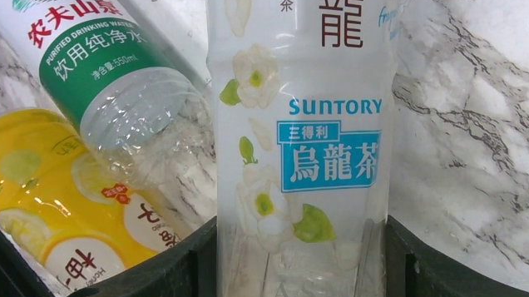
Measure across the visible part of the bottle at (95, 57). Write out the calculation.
Physical size ≈ 5.7 cm
Opposite edges: (51, 95), (136, 23)
Size in pixels = √((136 − 51)² + (95 − 23)²) = 111 px
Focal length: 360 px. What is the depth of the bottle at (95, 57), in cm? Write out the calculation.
Depth = focal length × physical size ÷ size in pixels = 360 × 5.7 ÷ 111 = 18.5 cm
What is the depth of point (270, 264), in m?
0.10
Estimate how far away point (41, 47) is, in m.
0.18
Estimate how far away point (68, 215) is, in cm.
19.2
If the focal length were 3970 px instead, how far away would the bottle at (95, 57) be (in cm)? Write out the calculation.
Depth = focal length × physical size ÷ size in pixels = 3970 × 5.7 ÷ 111 = 203.9 cm
